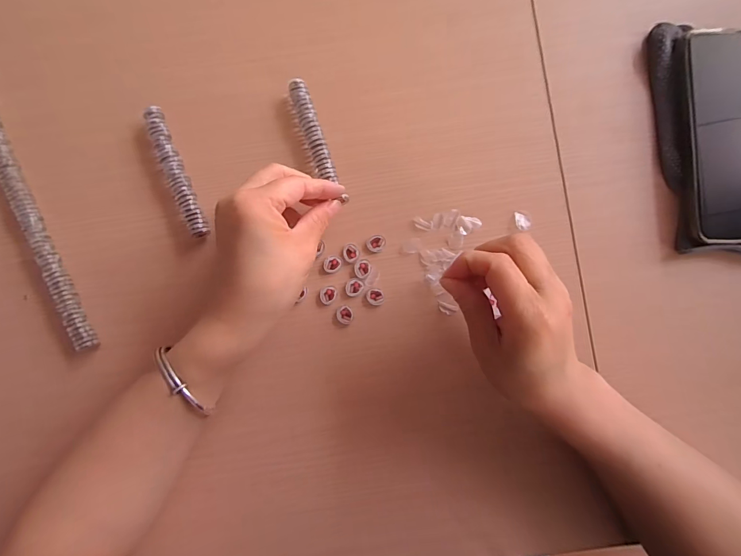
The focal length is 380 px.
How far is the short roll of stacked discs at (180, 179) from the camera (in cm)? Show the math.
Edge pixels: (148, 107), (201, 238)
Physical span ~ 11.3 cm
Span in pixels = sqrt((201 - 148)**2 + (238 - 107)**2) = 141 px
Depth = focal length * physical span / span in pixels = 380 * 11.3 / 141 = 30.5 cm
